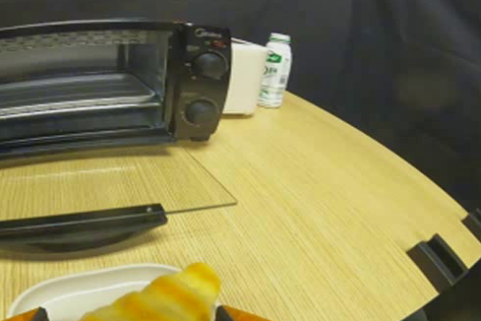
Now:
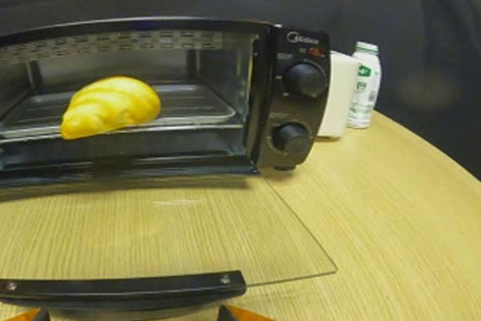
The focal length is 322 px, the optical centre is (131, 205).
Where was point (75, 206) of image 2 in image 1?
[24, 175]
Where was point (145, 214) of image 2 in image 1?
[83, 177]
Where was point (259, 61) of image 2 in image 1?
[172, 52]
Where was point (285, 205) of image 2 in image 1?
[200, 165]
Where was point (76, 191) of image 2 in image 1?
[24, 164]
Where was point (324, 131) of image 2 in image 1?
[232, 108]
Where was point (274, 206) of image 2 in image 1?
[190, 166]
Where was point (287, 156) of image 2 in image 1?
[199, 127]
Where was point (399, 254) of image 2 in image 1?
[303, 201]
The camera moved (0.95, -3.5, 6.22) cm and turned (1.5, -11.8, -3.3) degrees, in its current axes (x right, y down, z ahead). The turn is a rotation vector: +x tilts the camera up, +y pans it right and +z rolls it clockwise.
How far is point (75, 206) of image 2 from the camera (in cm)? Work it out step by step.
In image 1: (24, 175)
Lens distortion: too large to triangulate
Depth ≈ 30.4 cm
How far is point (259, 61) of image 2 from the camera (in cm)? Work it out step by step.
In image 1: (172, 52)
Lens distortion: too large to triangulate
Depth ≈ 23.4 cm
